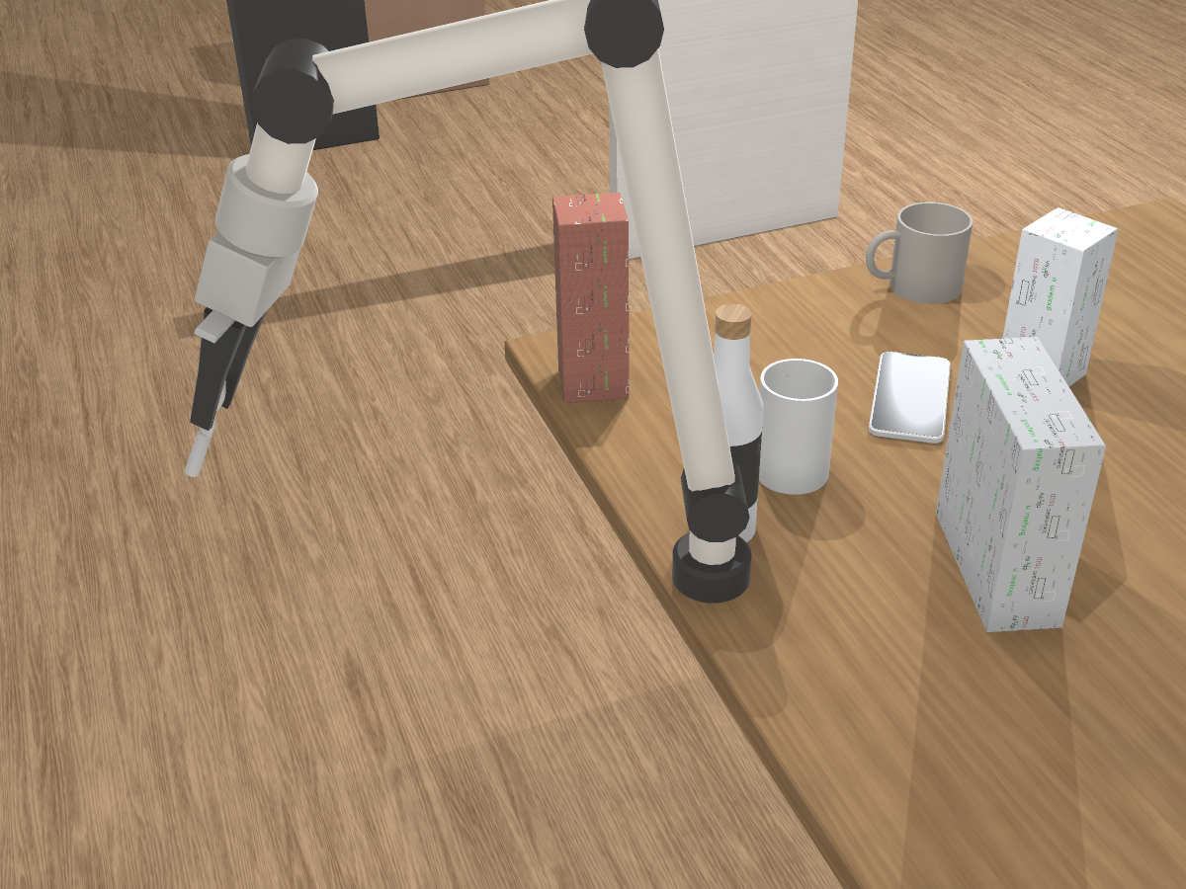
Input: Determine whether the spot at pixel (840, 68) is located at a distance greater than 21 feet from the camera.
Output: Nope
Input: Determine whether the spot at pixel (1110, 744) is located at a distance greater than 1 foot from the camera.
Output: Yep
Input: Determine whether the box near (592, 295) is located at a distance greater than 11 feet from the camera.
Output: Nope
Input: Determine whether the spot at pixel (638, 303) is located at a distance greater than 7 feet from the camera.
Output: Yep
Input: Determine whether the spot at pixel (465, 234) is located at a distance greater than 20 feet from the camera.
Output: Nope
